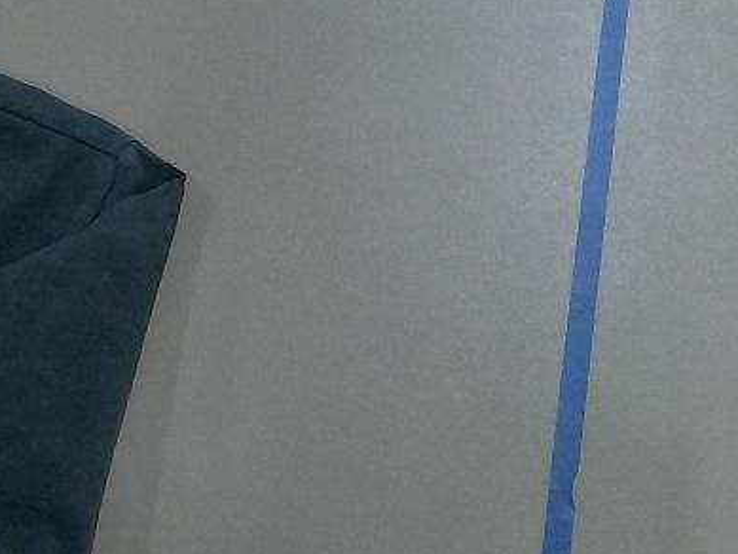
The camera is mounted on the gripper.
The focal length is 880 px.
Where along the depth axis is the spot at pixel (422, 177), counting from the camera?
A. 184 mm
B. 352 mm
B
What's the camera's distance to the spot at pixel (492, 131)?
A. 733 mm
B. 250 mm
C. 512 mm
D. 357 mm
D
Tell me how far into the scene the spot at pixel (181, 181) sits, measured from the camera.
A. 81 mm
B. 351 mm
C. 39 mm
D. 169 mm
B
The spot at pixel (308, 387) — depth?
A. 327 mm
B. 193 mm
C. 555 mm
A
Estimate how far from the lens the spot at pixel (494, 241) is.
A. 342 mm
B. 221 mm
A
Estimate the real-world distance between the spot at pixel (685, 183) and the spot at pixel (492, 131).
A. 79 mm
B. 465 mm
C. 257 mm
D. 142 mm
A
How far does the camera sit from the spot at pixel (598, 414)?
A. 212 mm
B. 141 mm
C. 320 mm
C
